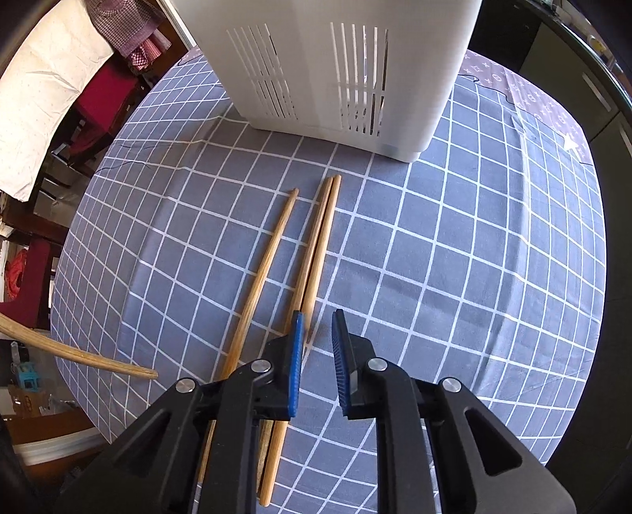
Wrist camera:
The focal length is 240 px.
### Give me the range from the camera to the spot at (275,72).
10.1 centimetres

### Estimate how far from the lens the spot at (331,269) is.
14.0 centimetres

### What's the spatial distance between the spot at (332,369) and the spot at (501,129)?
23.3 centimetres

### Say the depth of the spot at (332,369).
12.9 centimetres

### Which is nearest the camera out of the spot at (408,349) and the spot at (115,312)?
the spot at (408,349)

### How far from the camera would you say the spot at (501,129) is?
14.0 centimetres

